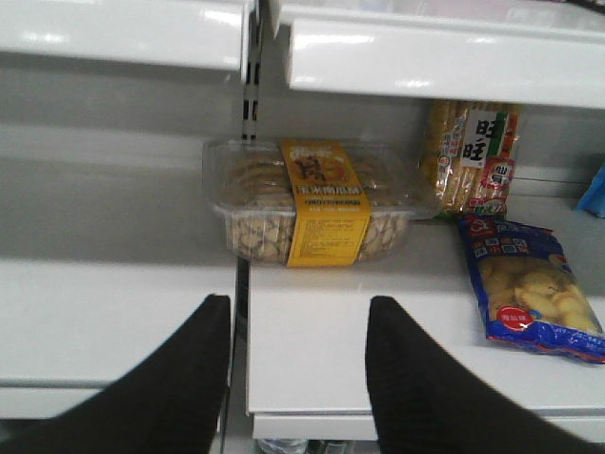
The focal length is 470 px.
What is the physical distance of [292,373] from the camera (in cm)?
40.2

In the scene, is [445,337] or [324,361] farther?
[445,337]

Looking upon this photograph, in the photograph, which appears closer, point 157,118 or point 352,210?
point 352,210

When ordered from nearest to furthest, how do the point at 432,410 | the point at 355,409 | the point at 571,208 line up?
the point at 432,410 → the point at 355,409 → the point at 571,208

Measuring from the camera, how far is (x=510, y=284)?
0.477 meters

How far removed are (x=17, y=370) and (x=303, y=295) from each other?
0.251 meters

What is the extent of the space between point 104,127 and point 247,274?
0.928ft

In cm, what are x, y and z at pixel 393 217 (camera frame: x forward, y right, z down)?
(47.1, 9.2, -0.9)

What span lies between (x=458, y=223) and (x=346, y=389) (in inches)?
11.43

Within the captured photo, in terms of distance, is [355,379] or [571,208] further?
[571,208]

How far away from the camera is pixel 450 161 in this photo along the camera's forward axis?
0.581 metres

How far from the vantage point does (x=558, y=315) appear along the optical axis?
1.462 ft

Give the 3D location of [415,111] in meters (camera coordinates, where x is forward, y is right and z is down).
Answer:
(0.619, 0.150, -0.154)

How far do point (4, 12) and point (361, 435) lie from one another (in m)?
0.371

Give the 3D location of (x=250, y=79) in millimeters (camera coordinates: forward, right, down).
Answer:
(581, -66, -184)

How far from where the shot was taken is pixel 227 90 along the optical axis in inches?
23.18

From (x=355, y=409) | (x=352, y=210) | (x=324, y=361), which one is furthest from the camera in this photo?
(x=352, y=210)

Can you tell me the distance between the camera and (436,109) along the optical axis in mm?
576

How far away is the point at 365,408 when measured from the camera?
38.6cm

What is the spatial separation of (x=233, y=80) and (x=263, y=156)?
12.7 cm

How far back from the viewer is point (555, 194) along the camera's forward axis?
71.0cm

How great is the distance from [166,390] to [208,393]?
0.019m

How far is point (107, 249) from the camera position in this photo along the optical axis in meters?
0.505
